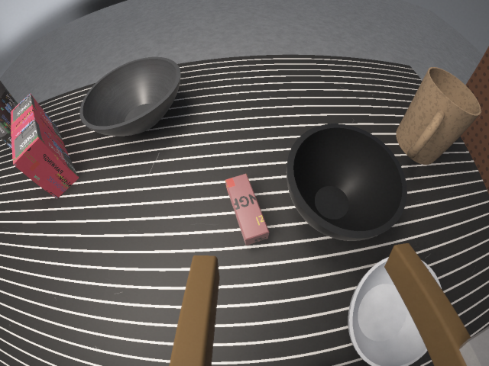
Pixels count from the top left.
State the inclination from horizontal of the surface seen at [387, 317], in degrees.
0°
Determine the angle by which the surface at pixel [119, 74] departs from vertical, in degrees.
20°
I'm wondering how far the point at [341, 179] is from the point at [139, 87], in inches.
11.0 inches
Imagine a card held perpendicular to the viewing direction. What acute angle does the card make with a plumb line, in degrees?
61°
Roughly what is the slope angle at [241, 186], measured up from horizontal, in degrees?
0°
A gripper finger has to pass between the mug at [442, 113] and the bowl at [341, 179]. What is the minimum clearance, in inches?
1.5 inches
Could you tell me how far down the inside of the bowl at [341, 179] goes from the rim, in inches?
2.1 inches
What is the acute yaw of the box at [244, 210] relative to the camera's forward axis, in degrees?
15°
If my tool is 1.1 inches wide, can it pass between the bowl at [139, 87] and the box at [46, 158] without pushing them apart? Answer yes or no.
yes
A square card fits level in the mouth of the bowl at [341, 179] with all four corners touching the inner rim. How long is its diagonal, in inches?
3.6 inches
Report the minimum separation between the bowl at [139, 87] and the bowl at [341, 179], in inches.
5.3 inches
